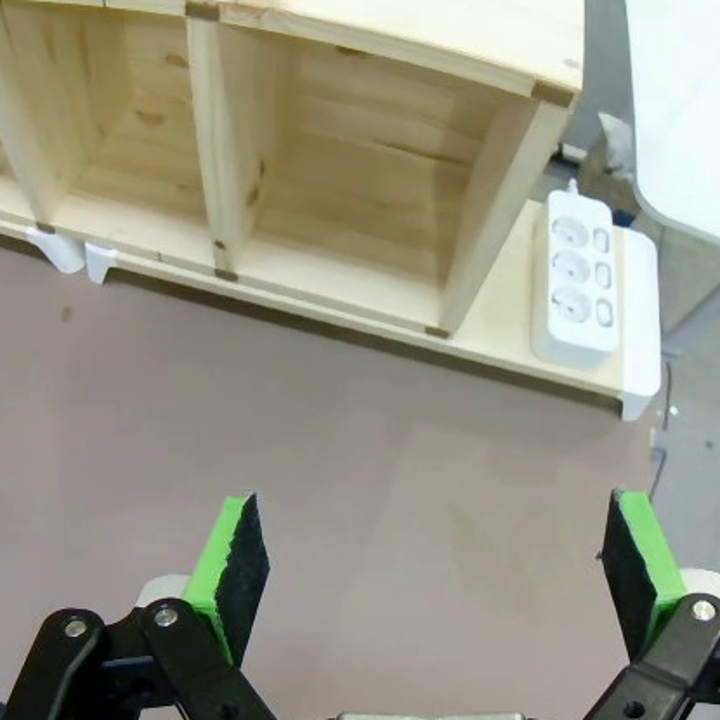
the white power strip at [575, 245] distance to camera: 58 centimetres.
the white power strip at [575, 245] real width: 8 centimetres.
